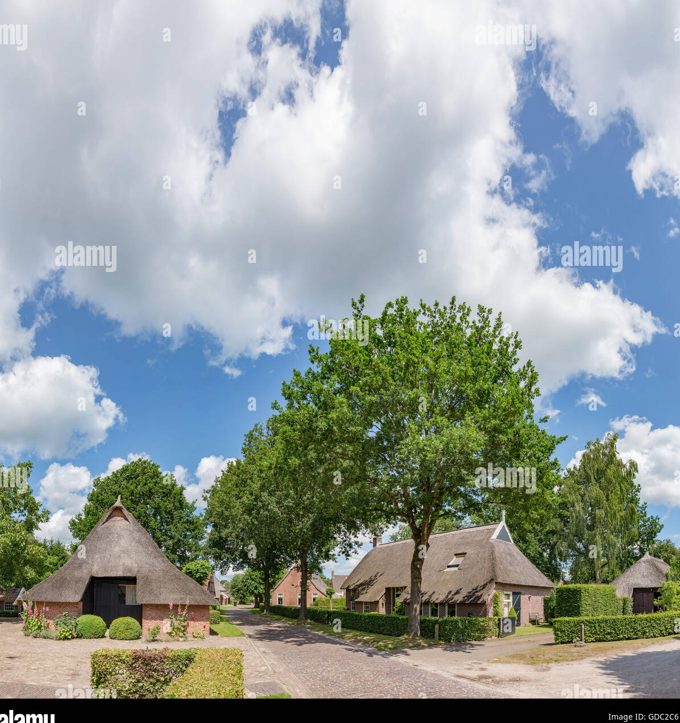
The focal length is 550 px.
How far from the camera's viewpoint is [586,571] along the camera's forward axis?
169 ft

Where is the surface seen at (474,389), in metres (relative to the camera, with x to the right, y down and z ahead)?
(6.88, 1.48, 28.10)

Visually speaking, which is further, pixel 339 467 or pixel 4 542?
pixel 4 542

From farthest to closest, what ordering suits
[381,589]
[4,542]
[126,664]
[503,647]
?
[381,589]
[4,542]
[503,647]
[126,664]

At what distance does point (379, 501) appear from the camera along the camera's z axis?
31784 mm

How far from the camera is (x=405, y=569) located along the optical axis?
47.9 m

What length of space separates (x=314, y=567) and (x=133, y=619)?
23.9 m

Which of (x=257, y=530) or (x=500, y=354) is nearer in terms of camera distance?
(x=500, y=354)

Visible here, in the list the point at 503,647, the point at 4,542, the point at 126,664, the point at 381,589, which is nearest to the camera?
the point at 126,664

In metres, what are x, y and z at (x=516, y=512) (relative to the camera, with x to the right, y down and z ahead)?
(9.64, 8.30, 30.03)

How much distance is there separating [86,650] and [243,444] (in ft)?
116

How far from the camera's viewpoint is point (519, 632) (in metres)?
36.9

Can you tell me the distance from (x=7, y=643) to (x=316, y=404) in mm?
20355

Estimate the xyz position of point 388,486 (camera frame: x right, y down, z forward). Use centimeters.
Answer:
(266, 682, 2981)

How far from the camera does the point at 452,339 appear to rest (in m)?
29.5

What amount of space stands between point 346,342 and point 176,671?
62.0ft

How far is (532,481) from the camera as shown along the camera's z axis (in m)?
27.9

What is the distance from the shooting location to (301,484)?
36705 millimetres

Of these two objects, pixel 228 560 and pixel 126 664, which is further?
pixel 228 560

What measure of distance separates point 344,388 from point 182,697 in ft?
70.0

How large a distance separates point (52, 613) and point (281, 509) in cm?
1909

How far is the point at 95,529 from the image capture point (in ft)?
122

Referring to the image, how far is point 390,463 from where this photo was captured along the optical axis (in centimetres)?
2956
